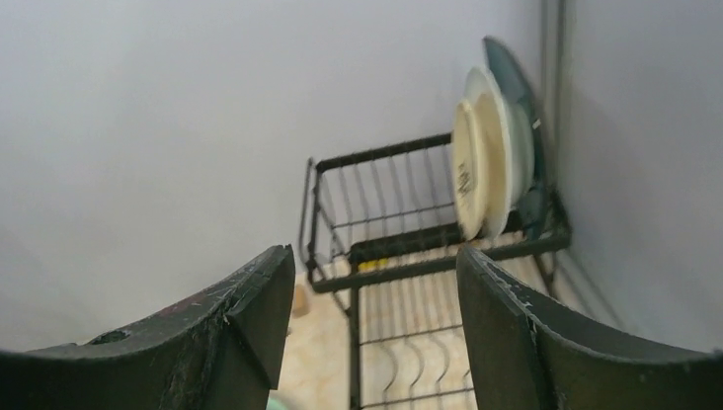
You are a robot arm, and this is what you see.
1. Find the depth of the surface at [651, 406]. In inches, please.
Its depth is about 1.8 in.
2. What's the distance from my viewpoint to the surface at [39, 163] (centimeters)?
Maybe 58.6 cm.
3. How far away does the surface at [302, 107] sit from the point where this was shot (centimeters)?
Approximately 58.5 cm.
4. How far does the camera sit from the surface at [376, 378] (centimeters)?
Looks like 59.6 cm.
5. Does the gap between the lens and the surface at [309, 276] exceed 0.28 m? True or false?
true
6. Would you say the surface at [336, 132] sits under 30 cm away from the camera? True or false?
false
